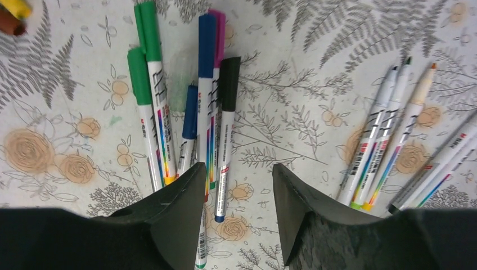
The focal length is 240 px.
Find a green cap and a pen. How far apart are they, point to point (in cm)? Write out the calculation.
Green cap: pixel (144, 21), depth: about 17.0 cm
Pen: pixel (230, 63), depth: about 17.9 cm
Gap in the image plane: about 6.6 cm
Depth gap = 17.9 - 17.0 = 0.9 cm
Total distance = sqrt(gap in the image plane^2 + depth gap^2) = sqrt(6.6^2 + 0.9^2) = 6.7 cm
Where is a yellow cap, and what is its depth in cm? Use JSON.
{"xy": [367, 205], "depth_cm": 21.5}
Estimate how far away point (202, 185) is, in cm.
12.9
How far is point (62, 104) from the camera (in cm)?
19.3
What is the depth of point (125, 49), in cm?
18.4
